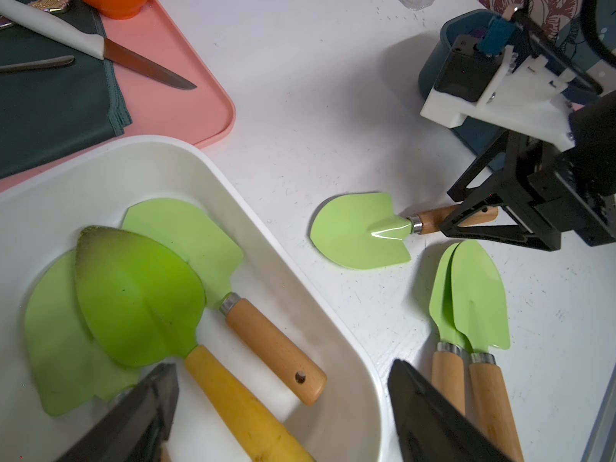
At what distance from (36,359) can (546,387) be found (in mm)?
405

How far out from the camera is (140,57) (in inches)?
10.15

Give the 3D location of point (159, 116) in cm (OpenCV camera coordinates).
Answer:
(-14.9, -10.8, 24.5)

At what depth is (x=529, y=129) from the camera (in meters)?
0.178

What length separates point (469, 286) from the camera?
275mm

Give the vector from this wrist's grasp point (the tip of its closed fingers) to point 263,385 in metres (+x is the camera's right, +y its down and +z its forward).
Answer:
(-0.024, 0.058, 0.095)

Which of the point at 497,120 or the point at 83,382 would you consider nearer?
the point at 83,382

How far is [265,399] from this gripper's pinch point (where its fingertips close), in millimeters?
115

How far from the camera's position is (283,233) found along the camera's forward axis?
0.799 feet

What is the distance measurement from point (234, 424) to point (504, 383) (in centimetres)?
21.8

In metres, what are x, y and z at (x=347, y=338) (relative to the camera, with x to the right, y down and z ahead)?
(0.022, 0.057, 0.153)

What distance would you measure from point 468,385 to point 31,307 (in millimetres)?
333

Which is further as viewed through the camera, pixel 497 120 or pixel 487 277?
pixel 487 277

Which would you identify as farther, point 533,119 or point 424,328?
point 424,328

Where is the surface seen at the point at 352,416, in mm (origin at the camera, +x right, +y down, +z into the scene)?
(27, 107, 166)

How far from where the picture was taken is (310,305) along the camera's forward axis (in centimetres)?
16.7

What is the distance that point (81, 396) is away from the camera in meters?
0.142

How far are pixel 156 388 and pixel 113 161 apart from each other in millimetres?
152

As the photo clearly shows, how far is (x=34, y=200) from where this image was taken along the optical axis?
140mm

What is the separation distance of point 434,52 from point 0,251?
45.4cm

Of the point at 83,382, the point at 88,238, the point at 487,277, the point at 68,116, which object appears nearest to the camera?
the point at 83,382

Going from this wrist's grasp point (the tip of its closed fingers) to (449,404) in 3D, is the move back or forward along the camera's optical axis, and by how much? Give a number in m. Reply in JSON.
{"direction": "back", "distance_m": 0.019}

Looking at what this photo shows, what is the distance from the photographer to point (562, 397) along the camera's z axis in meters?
0.267

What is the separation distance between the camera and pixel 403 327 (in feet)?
0.806

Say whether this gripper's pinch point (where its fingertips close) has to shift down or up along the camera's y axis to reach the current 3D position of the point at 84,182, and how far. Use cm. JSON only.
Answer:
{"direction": "up", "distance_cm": 7.9}

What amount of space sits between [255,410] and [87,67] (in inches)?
12.88

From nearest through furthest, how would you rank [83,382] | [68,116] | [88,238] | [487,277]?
[83,382]
[88,238]
[68,116]
[487,277]
